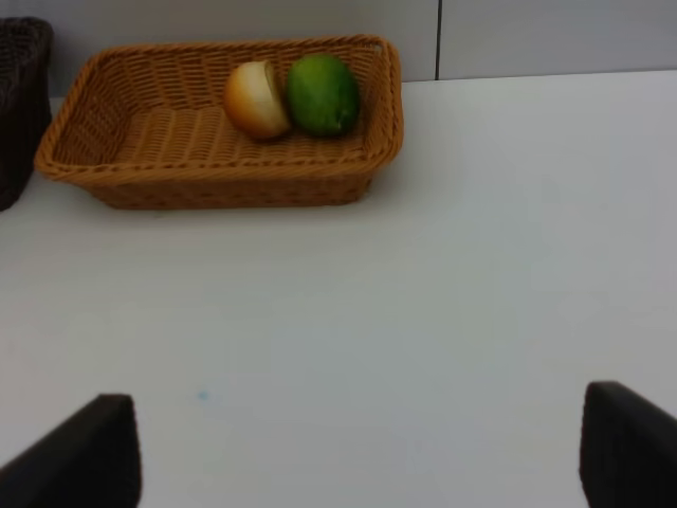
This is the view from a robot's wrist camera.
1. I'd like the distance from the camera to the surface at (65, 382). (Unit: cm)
Somewhere near 41.6 centimetres.
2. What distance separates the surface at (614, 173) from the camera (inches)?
It's roughly 20.2 inches from the lens.
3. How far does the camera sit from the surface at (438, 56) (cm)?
Somewhere near 61.1 centimetres.
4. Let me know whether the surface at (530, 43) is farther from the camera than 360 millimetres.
Yes
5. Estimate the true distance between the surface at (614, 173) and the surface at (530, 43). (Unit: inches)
About 6.4 inches.
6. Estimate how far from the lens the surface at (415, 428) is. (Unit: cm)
About 37.5 centimetres from the camera.
